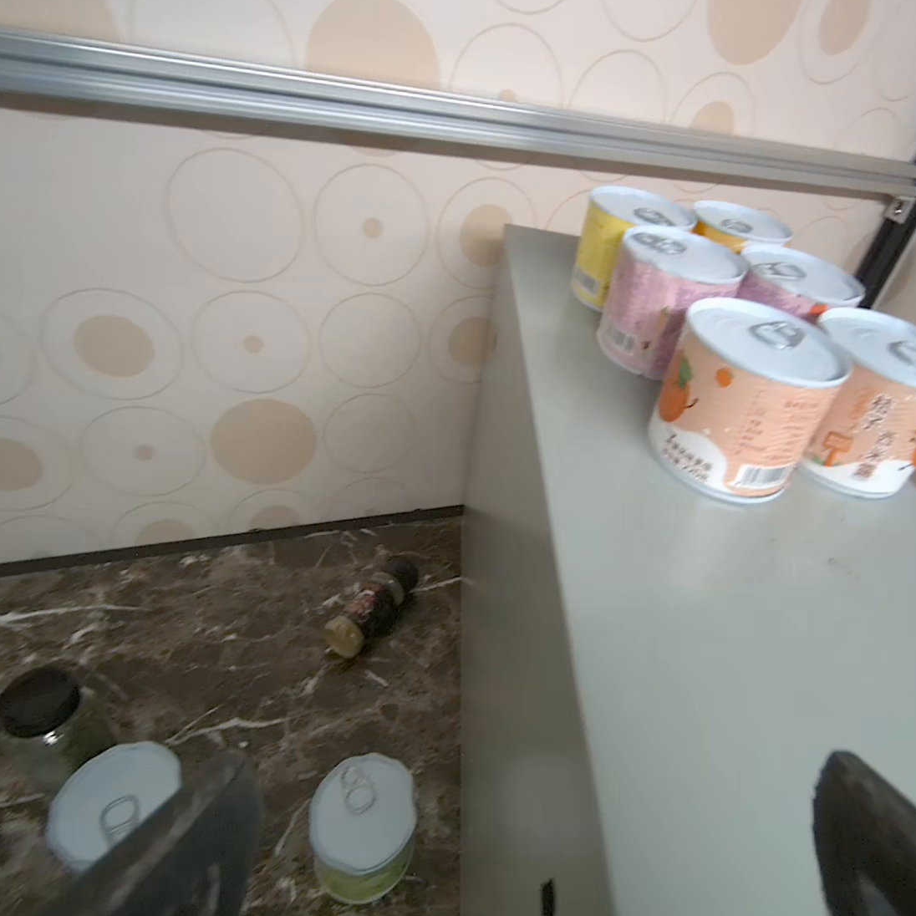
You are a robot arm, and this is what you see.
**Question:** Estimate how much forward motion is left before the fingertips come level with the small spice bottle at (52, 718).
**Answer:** 206 mm

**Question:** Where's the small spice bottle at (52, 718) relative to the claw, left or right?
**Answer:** Left

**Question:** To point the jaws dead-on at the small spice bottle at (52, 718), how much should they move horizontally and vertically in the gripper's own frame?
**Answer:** 314 mm to the left / 215 mm down

